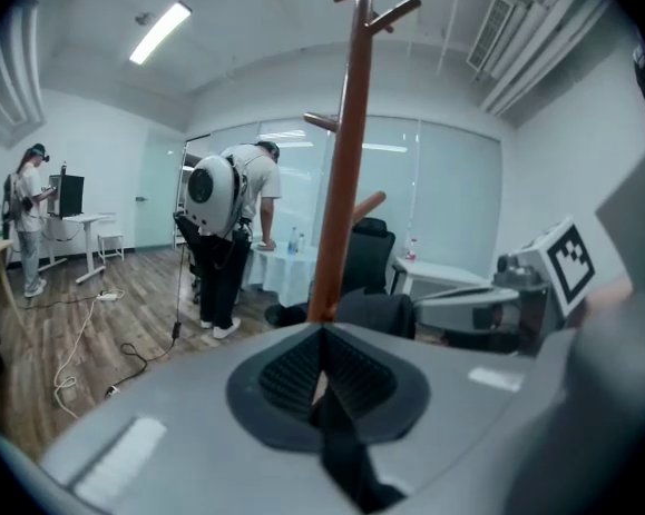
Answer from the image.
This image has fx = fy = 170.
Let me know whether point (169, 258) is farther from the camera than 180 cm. Yes
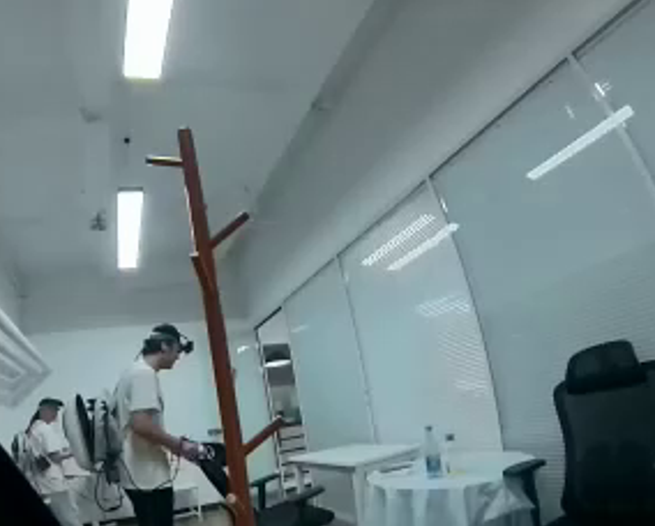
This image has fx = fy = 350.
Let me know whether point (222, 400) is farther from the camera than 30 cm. Yes
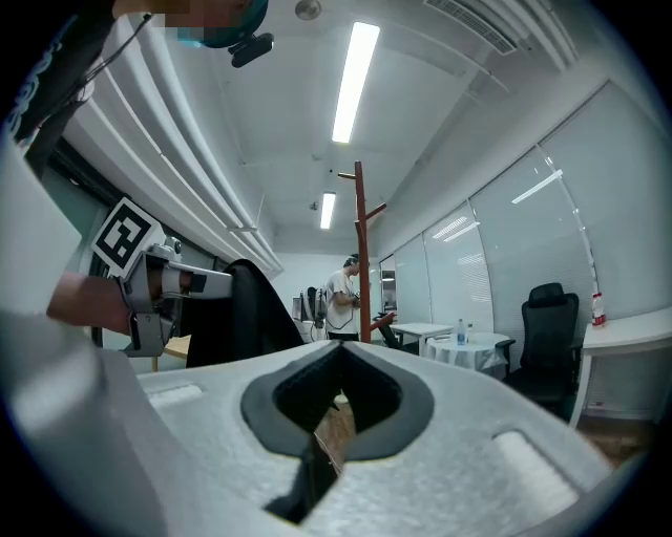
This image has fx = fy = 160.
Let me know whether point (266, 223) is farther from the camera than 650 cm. No
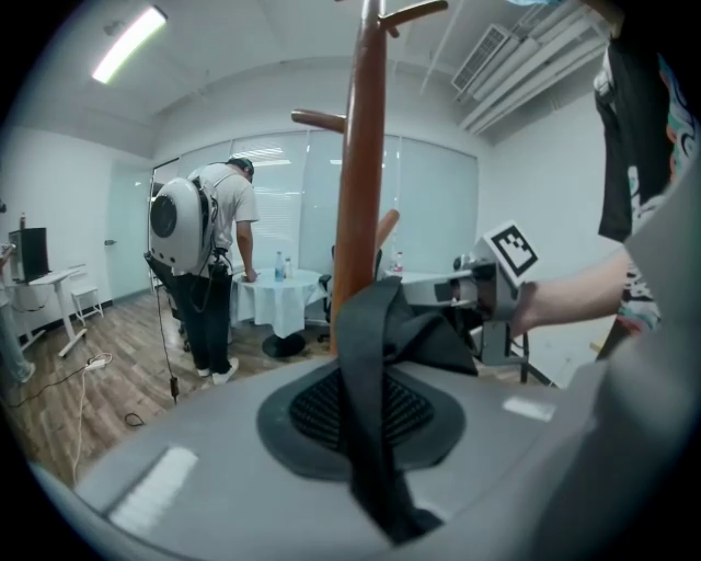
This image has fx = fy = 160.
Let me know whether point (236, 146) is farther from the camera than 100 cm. Yes
